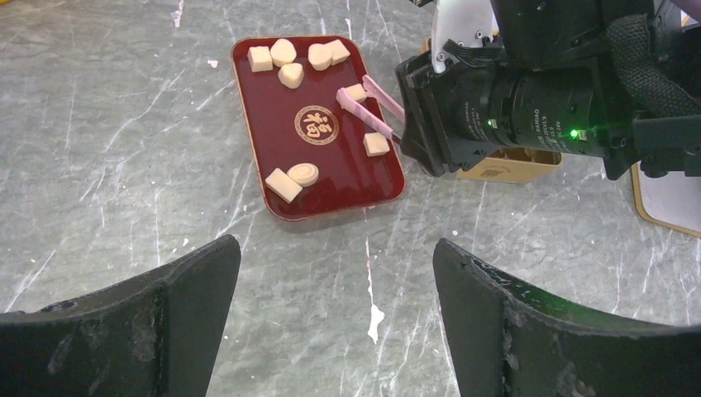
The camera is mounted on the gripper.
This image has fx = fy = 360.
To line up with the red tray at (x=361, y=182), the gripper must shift right.
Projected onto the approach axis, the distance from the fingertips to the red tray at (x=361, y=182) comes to 209 millimetres.
